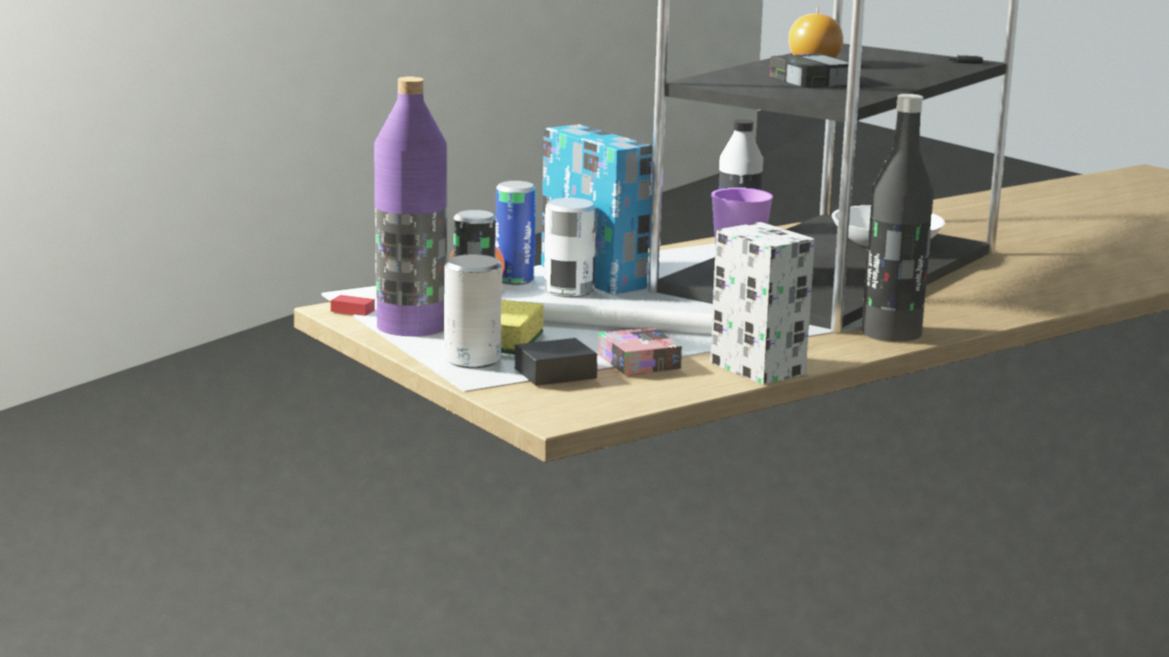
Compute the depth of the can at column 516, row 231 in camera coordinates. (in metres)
2.45 m.

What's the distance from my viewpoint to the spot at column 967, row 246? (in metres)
2.67 m.

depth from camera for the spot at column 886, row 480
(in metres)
4.19 m.

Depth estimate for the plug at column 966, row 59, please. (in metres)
2.59 m.

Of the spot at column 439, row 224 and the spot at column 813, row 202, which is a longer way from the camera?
The spot at column 813, row 202.

